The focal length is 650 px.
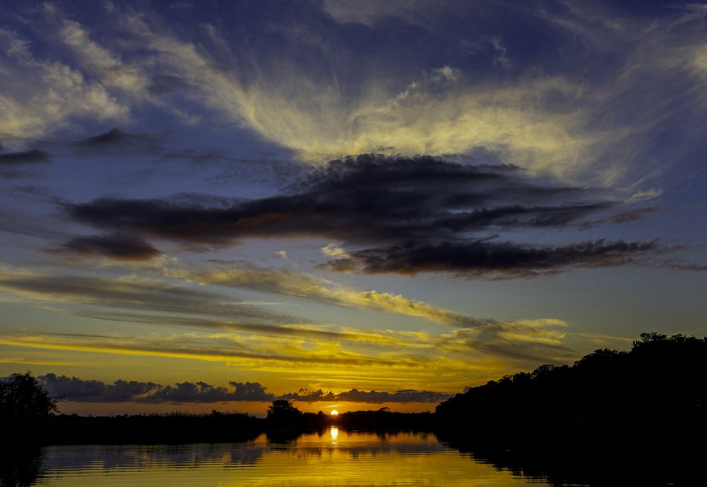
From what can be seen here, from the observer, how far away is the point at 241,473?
7531 cm

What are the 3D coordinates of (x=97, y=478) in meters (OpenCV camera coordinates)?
(-27.66, 25.50, 69.74)

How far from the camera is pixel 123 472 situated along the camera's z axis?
75.9 m

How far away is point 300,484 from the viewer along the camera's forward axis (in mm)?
63793

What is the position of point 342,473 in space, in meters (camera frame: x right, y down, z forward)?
(-1.25, 27.24, 75.87)

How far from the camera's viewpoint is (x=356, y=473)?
77.0m

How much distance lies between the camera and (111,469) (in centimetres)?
7960

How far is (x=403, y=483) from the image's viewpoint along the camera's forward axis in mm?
65703

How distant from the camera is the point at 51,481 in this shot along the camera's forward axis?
67054mm

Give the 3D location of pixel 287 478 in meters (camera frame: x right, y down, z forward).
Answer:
(-7.12, 25.39, 69.25)

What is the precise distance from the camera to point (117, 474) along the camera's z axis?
240ft

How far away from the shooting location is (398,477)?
71634mm
